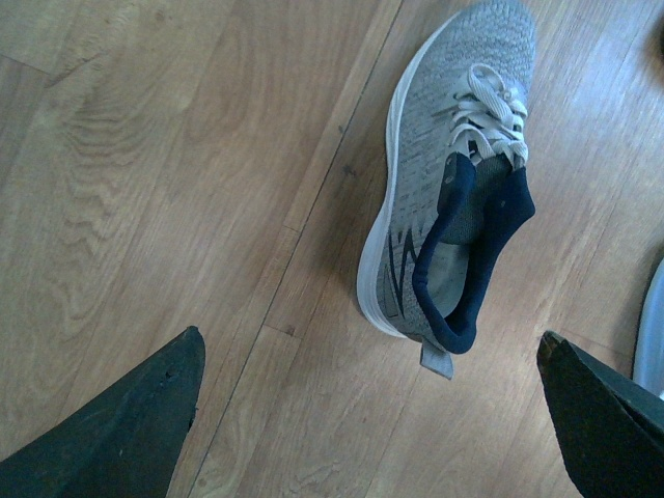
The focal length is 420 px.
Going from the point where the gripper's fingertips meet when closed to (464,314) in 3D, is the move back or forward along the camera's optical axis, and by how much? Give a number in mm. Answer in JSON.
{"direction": "forward", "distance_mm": 150}

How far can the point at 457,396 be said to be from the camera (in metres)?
0.367

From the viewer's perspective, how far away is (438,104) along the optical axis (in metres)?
0.278

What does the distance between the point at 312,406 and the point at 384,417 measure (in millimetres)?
64

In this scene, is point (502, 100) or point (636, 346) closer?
point (502, 100)

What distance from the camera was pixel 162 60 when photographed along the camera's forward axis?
1.046 feet

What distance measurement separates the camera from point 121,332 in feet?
1.079

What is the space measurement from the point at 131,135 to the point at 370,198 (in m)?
0.195

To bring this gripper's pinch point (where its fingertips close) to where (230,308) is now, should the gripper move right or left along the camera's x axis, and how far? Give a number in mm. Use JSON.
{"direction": "left", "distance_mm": 91}

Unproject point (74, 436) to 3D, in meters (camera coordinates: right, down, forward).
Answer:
(-0.041, 0.029, 0.065)

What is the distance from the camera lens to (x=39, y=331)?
32.3cm

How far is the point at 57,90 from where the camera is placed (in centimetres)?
31.2

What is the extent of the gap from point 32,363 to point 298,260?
22.4 cm

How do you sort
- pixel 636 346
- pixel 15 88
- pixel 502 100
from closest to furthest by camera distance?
pixel 502 100
pixel 15 88
pixel 636 346

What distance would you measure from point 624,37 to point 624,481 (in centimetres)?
42.4

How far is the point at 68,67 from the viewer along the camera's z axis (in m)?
0.312

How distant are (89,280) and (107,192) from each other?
0.233 feet

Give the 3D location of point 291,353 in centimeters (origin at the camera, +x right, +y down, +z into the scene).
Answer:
(-3.4, 8.3, 34.6)

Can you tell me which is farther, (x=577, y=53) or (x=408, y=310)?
(x=577, y=53)

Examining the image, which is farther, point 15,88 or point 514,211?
point 15,88

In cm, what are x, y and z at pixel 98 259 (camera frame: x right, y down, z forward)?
(-18.4, 0.4, 32.4)

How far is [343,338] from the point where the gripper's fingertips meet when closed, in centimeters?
25.3

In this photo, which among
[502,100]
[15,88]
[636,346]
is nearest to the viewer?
[502,100]

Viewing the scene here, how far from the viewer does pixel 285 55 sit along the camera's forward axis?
1.078 ft

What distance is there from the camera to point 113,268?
0.325m

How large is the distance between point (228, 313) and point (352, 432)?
0.484 feet

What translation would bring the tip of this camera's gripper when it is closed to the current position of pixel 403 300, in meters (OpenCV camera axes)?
(0.036, 0.008, 0.161)
